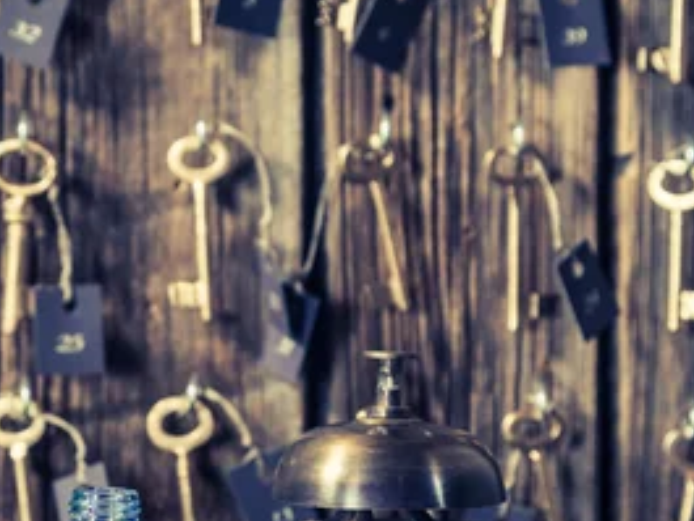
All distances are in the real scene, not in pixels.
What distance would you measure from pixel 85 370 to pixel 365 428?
48 cm

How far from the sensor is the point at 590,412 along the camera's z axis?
224 centimetres

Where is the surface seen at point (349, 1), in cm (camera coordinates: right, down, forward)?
(0, -31, 221)

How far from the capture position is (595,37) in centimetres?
223

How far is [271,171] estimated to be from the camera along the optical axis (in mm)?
2201

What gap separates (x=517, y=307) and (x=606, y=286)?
0.37 ft

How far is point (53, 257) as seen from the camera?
7.12 ft

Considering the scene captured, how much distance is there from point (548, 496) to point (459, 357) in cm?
20

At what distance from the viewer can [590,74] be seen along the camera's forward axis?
2.25m

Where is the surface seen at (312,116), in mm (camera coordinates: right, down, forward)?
(-41, -173, 2218)

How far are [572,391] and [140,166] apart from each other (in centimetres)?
59

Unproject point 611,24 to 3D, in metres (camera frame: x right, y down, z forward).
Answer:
(0.32, -0.28, 2.26)

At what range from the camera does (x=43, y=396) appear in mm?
2162

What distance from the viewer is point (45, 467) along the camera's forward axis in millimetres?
2163

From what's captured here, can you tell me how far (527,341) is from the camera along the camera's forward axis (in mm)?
2236

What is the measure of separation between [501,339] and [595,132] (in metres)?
0.27

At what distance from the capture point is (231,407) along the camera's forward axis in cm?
218

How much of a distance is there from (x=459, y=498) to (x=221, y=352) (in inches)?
21.5
